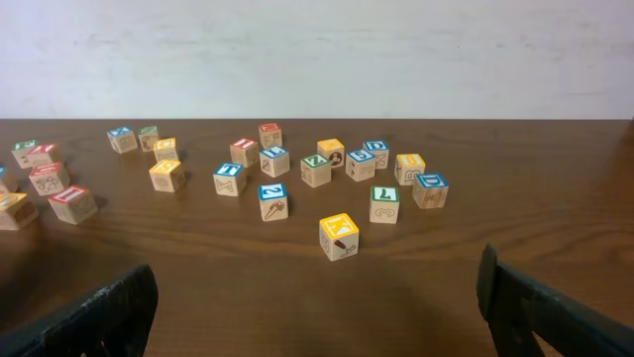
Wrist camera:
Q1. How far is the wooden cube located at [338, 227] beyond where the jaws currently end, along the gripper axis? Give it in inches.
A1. 7.5 inches

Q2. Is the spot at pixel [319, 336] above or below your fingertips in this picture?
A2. below

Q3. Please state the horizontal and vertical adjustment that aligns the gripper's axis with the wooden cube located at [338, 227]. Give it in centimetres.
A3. 2.2 centimetres to the right and 10.1 centimetres down

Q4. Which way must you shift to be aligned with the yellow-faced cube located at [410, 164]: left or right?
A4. right

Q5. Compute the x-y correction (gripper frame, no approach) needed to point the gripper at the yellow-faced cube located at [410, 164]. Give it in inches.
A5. 4.8 inches to the right and 3.3 inches down

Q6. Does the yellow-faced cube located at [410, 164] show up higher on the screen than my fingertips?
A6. yes

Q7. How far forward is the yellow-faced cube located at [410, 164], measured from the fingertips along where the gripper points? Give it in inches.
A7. 12.3 inches

